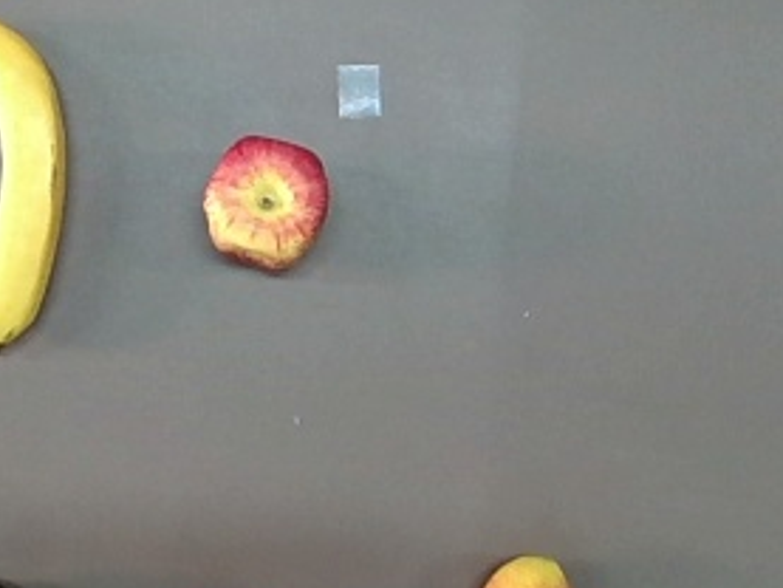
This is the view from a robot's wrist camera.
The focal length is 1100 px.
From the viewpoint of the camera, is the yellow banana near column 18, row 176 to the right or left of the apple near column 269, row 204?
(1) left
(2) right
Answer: (1)
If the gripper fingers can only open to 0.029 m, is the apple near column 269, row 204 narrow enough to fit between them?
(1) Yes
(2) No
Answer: (2)
